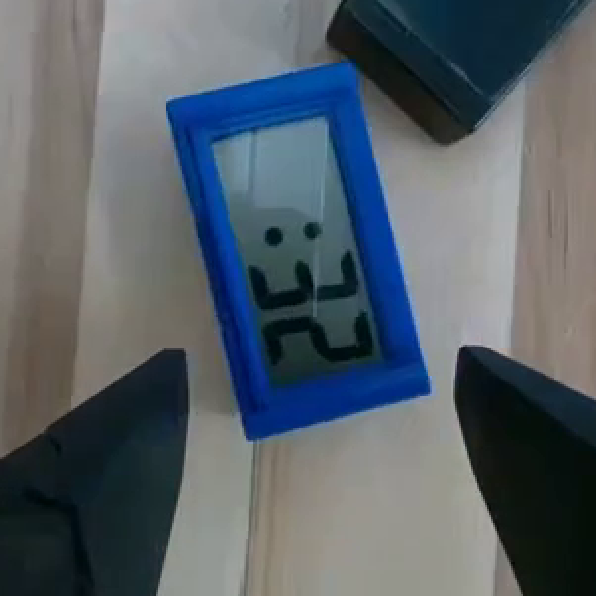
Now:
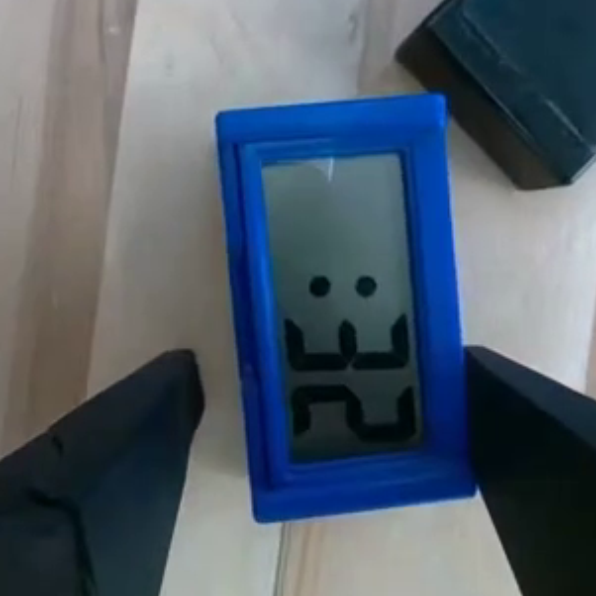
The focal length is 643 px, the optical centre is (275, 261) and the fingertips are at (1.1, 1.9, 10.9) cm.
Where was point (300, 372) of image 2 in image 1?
[267, 310]
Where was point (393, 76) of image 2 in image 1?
[323, 55]
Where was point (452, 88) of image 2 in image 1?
[369, 58]
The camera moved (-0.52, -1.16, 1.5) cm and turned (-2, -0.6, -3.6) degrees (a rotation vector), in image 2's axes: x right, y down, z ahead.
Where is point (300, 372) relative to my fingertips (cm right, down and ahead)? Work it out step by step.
Match in image 1: (267, 310)
Lens distortion: small
Corrected for the turn = (267, 310) rotated by (2, 0.6, 3.6) degrees = (271, 287)
Disparity in y = 287 - 372 = -85 px
Pixels from centre = 287 - 261 = 26 px
Depth = (focal length * move down - pixels from centre * move ahead) / disparity = (643 * (-1.16) - 26 * 1.5) / (-85) = (-745.88 - 39) / (-85) = -784.88 / (-85) = 9.2 cm
Right of the camera = (x - centre x) * depth / focal length = (300 - 275) * 9.2 / 643 = 0.4 cm
Down from the camera = (y - centre y) * depth / focal length = (372 - 261) * 9.2 / 643 = 1.6 cm
Offset = (right, down, depth) - fingertips = (0.4, 1.6, 9.2) - (1.1, 1.9, 10.9) = (-0.7, -0.3, -1.7) cm
Between the fingers? yes
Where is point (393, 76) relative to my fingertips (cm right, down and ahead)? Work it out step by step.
Match in image 1: (323, 55)
Lens distortion: small
Corrected for the turn = (323, 55) rotated by (2, 0.6, 3.6) degrees = (344, 33)
Disparity in x = 344 - 393 = -49 px
Pixels from centre = 344 - 275 = 69 px
Depth = (focal length * move right - pixels from centre * move ahead) / disparity = (643 * (-0.52) - 69 * 1.5) / (-49) = (-334.36 - 103.5) / (-49) = -437.86 / (-49) = 8.9 cm
Right of the camera = (x - centre x) * depth / focal length = (393 - 275) * 8.9 / 643 = 1.6 cm
Down from the camera = (y - centre y) * depth / focal length = (76 - 261) * 8.9 / 643 = -2.6 cm
Offset = (right, down, depth) - fingertips = (1.6, -2.6, 8.9) - (1.1, 1.9, 10.9) = (0.5, -4.5, -2.0) cm
Between the fingers? no
